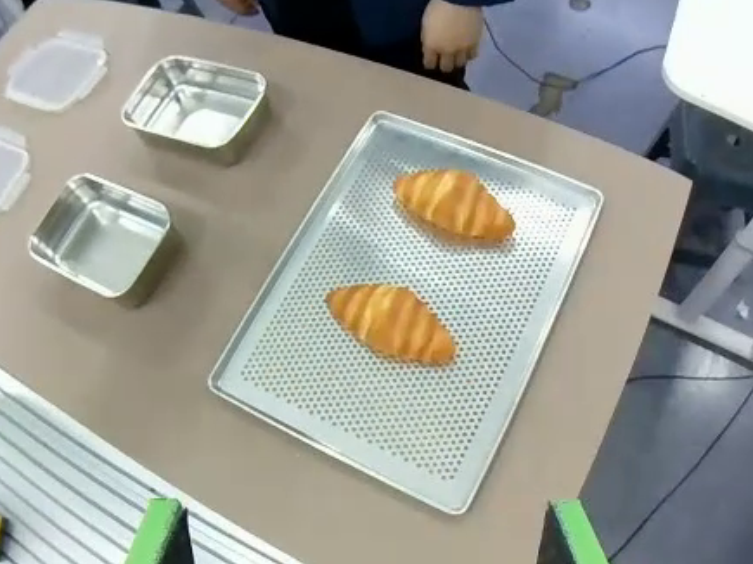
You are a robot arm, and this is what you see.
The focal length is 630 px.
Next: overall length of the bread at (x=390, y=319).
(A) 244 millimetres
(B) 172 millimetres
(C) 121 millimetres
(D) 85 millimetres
C
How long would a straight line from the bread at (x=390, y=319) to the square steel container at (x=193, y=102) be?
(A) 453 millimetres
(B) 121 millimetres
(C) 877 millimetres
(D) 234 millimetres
A
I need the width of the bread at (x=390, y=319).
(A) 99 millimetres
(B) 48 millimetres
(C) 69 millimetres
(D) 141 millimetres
C
